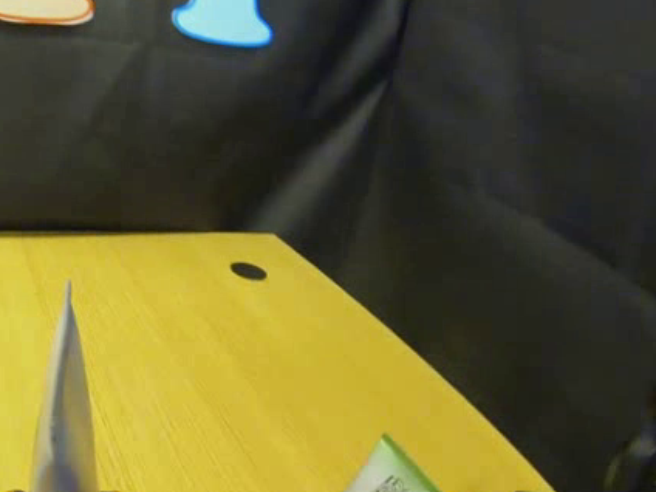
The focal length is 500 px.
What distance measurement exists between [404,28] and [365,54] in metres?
0.115

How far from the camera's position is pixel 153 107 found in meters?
0.648

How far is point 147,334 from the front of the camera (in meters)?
0.481

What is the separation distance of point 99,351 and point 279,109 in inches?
21.28

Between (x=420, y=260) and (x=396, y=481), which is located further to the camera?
(x=420, y=260)

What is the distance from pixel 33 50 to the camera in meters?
0.501

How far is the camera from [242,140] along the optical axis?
2.550 feet

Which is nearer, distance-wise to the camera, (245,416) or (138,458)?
(138,458)

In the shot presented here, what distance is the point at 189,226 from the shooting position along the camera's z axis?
2.612 feet

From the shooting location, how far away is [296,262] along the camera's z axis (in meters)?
0.815

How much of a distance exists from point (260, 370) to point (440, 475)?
0.750ft

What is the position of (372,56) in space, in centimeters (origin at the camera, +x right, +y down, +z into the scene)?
(11.6, -37.6, 85.4)

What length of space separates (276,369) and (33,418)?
25.9 cm

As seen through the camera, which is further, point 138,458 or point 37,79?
point 37,79

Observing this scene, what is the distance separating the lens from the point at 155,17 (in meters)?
0.594

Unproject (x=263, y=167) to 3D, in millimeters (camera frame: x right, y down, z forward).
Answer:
(-104, -149, 838)

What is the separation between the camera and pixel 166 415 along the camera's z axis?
380 millimetres
